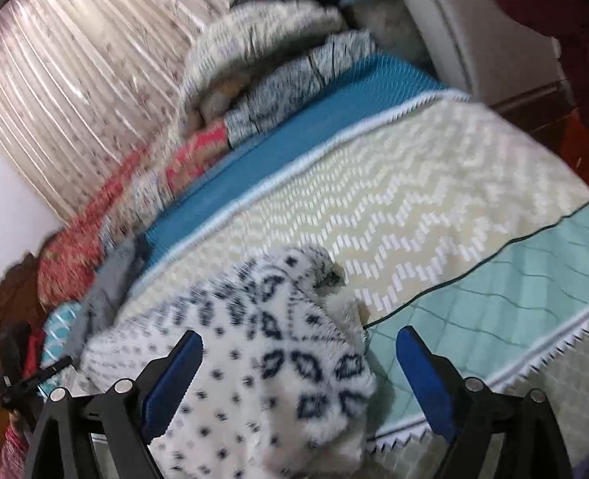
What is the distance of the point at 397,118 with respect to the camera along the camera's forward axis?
34.3 centimetres

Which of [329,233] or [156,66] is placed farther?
[156,66]

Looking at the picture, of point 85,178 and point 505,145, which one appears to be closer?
point 505,145

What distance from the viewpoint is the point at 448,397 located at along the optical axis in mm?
58

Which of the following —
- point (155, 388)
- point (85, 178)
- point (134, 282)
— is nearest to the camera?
point (155, 388)

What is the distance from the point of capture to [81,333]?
51.3cm

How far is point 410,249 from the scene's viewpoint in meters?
0.194

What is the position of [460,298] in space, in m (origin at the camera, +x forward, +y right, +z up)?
(0.147, 0.113, -0.038)

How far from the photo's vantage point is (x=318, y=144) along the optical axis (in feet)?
1.409

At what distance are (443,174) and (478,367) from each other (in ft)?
0.609

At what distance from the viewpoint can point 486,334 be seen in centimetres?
12.2

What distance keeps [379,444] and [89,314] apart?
2.509 feet

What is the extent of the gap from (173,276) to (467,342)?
45.9 centimetres

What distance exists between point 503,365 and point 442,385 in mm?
86

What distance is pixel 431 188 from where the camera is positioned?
0.726 feet

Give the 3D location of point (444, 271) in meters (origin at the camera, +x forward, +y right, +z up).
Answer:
(0.167, 0.109, -0.021)

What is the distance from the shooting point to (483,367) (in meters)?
0.109

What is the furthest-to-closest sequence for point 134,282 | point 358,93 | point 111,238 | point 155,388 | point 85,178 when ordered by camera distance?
point 85,178 → point 111,238 → point 134,282 → point 358,93 → point 155,388

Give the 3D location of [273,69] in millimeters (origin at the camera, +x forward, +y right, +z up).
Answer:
(667, -64, 517)

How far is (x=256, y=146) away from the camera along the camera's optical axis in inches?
24.61

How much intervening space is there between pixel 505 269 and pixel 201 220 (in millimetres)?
530

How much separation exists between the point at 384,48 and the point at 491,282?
751 mm

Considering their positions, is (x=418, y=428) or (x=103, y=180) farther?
(x=103, y=180)
